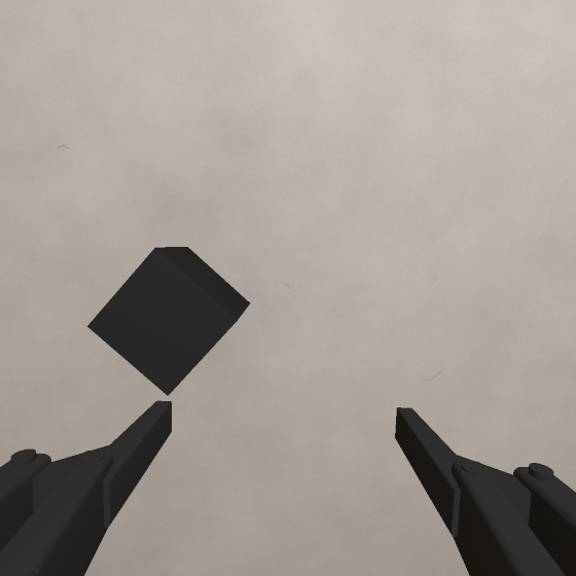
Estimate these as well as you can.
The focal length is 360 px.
Operator: Depth of the cube at (169, 315) from the viewer, in centimetres?
Robot: 14.6
Operator: Tell me the distance between the camera and pixel (58, 82). I need it in centimetres.
Robot: 17.8
Operator: Distance of pixel (129, 311) from the lens, in centimetres?
Robot: 14.6
Operator: I'd like the distance from the camera to pixel (410, 55). I need it in centimetres.
Robot: 17.3
Operator: Roughly how far is pixel (575, 140) from the cube at (169, 315) in the actual scene, in centimetres?
Robot: 20.7
Operator: I'm wondering how far pixel (58, 82) is from pixel (552, 166). I need it in centimetres.
Robot: 24.6
